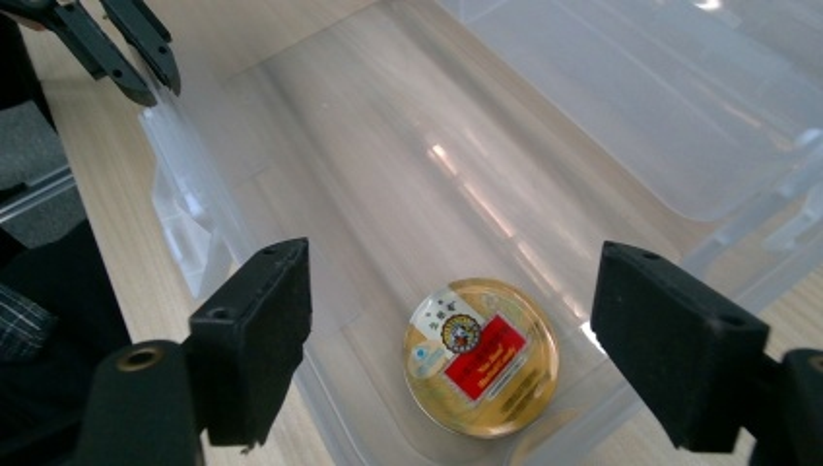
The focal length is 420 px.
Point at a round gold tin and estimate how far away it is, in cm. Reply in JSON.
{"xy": [480, 354], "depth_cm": 18.7}
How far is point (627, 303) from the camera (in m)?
0.09
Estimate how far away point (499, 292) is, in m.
0.20
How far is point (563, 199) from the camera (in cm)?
24.9
